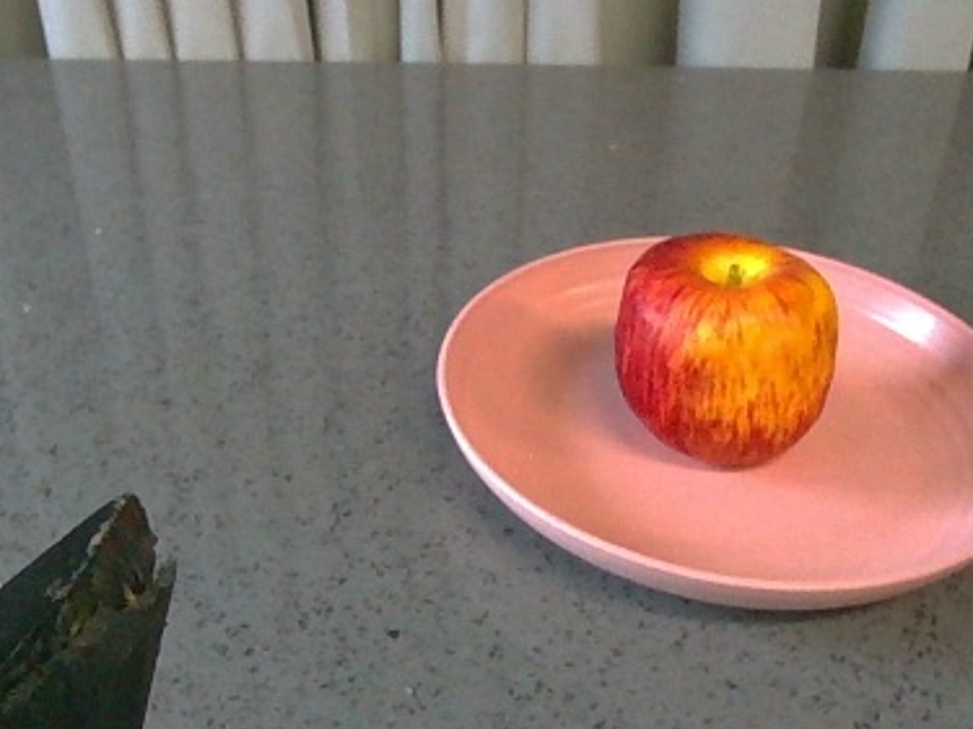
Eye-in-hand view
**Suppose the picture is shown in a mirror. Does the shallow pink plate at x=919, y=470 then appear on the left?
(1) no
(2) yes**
2

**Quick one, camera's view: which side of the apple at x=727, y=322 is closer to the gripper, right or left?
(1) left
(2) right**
1

